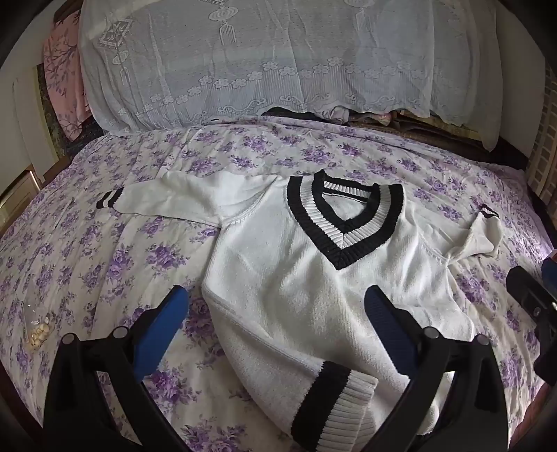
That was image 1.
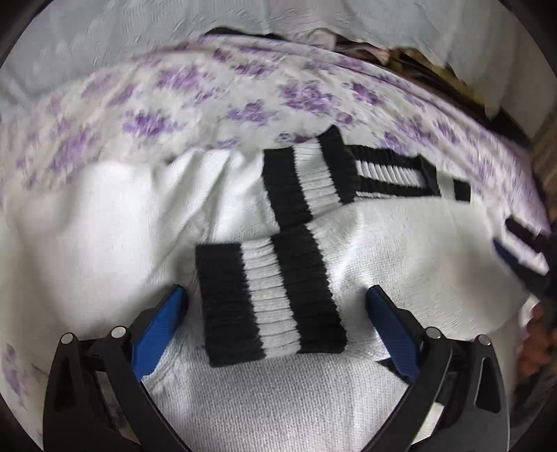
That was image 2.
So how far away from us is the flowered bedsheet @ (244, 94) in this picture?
around 8 inches
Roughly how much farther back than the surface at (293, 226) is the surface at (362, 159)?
around 2 inches
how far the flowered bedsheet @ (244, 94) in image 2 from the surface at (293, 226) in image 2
around 7 inches
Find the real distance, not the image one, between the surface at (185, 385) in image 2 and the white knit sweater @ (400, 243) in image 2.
around 5 inches
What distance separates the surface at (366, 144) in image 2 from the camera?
around 8 inches
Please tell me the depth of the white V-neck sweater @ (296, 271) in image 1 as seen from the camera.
around 10 inches
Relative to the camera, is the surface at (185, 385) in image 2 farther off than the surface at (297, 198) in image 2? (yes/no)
no
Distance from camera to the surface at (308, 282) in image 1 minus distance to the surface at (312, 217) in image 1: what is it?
around -4 inches
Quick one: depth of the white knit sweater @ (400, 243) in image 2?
around 4 inches
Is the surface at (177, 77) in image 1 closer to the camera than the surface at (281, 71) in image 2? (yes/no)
no
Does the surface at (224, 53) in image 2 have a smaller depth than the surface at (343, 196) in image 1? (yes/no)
yes
